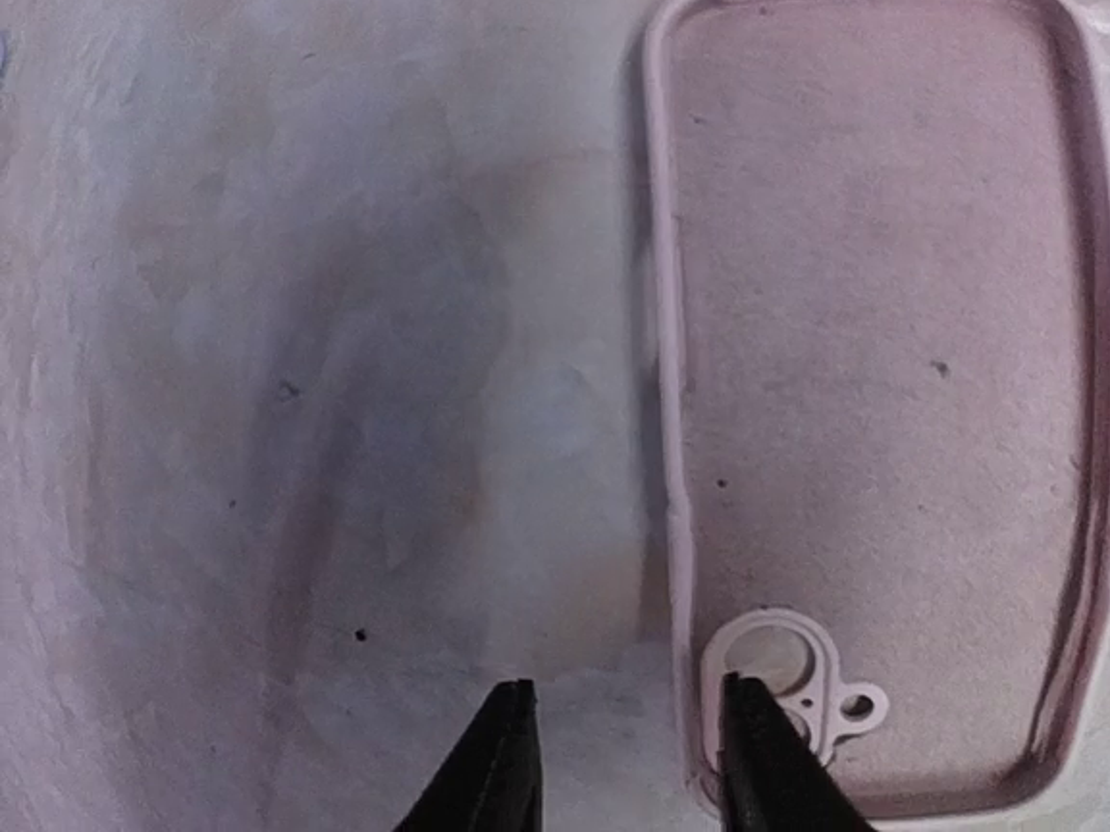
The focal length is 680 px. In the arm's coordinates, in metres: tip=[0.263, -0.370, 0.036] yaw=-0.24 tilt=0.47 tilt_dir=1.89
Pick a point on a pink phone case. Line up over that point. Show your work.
Pink phone case: pixel (887, 351)
Going straight down, the gripper lands at: (663, 635)
Gap right in the picture ~ 0.039 m
Gap up in the picture ~ 0.053 m
Picture right, in the arm's axes = (cos(yaw), sin(yaw)) = (cos(-0.24), sin(-0.24)) = (0.971, -0.238)
Picture up, in the arm's axes = (-sin(yaw), cos(yaw)) = (0.238, 0.971)
Move = gap right * picture right + gap up * picture up = 0.039 * (0.971, -0.238) + 0.053 * (0.238, 0.971) = (0.050, 0.042) m
New position = tip + move = (0.263, -0.370) + (0.050, 0.042) = (0.313, -0.328) m
Distance to move = sqrt(0.050**2 + 0.042**2) = 0.065 m
Already lined up (within 0.02 m)? 0.065 >= 0.02, so no
